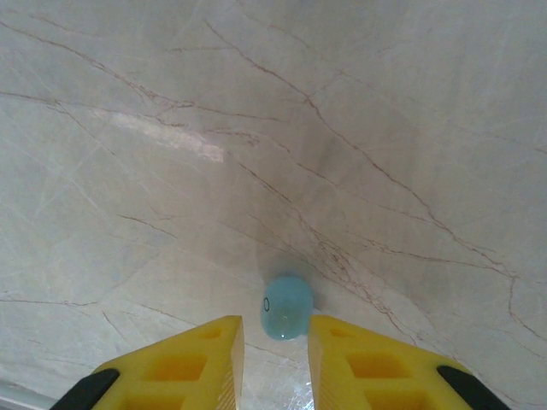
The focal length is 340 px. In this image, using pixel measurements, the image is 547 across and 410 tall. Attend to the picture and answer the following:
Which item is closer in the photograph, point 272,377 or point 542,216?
point 542,216

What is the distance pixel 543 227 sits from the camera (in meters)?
0.086

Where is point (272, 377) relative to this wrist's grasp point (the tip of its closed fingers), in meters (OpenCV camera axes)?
(0.000, 0.034, 0.042)

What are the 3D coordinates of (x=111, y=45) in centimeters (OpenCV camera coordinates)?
(-3.7, -3.7, 7.7)

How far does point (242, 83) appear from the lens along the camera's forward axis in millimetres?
78

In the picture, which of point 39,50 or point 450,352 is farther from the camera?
point 450,352

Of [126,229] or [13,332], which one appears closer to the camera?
[126,229]

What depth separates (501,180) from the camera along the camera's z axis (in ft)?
0.266

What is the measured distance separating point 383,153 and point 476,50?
0.028 meters

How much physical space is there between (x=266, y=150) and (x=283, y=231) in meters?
0.025

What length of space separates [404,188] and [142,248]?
0.081 m

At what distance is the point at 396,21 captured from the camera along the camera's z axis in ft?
0.221

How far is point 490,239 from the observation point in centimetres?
9.0

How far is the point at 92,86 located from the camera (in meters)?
0.083

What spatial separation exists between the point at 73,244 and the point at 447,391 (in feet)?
0.369

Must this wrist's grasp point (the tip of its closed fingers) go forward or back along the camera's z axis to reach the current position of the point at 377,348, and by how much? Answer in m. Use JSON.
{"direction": "back", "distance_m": 0.022}

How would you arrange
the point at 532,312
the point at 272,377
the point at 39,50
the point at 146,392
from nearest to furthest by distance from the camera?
the point at 146,392, the point at 39,50, the point at 532,312, the point at 272,377

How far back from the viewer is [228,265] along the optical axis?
0.351 feet

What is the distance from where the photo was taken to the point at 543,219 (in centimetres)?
8.5

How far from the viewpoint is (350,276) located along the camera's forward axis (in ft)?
0.337

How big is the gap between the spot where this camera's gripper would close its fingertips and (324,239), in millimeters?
30

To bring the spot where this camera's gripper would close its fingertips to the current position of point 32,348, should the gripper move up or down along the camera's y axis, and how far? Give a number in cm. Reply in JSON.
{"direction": "down", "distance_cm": 2.8}

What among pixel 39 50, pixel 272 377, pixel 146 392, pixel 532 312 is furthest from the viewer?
pixel 272 377

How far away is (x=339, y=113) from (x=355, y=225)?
32 millimetres

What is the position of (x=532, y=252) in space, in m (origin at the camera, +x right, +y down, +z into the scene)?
(0.071, 0.013, 0.090)

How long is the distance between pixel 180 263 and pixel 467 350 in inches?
3.96

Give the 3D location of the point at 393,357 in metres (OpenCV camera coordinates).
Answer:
(0.026, 0.031, 0.069)
